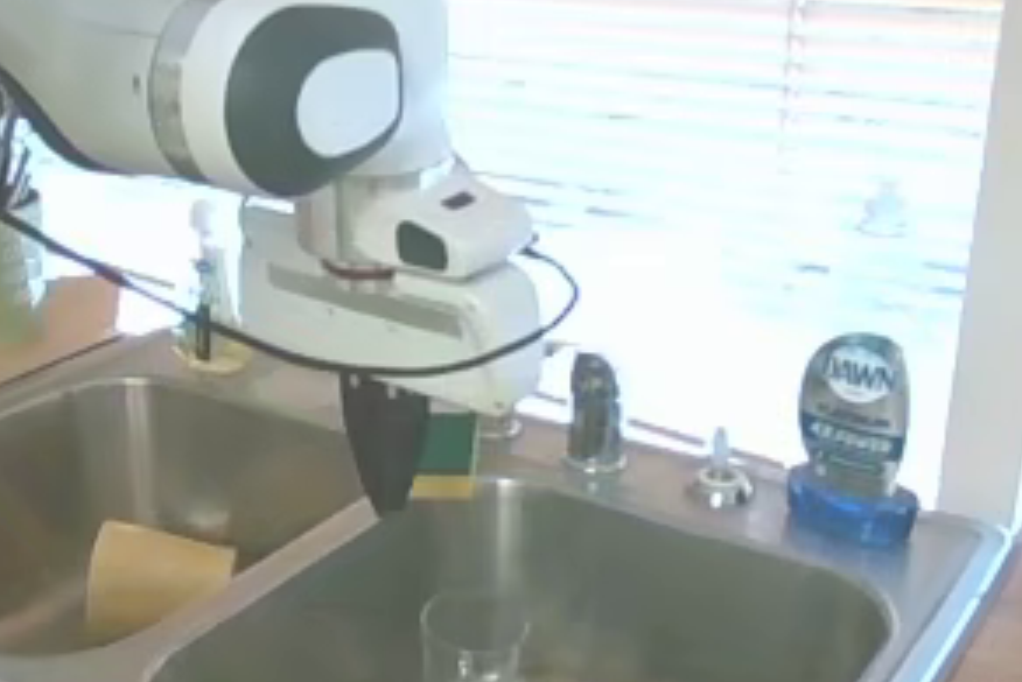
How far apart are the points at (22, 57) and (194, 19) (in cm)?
8.8
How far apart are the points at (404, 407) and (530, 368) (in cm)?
8.8
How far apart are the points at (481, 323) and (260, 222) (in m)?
0.17
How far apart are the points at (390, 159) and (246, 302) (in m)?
0.17
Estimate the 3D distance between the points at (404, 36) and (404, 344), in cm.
16.4
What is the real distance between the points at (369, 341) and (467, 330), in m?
0.08
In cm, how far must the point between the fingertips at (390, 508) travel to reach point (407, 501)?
1.2
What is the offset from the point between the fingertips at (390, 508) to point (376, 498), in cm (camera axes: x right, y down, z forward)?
-0.8, -0.7, -1.1
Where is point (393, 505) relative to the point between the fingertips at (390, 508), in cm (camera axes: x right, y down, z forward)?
0.3, -0.3, -1.6
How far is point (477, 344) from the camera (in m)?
0.70
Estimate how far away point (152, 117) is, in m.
0.62
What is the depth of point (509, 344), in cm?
70.8
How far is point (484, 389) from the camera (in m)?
0.72
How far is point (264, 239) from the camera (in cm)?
78.4
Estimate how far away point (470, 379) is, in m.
0.72
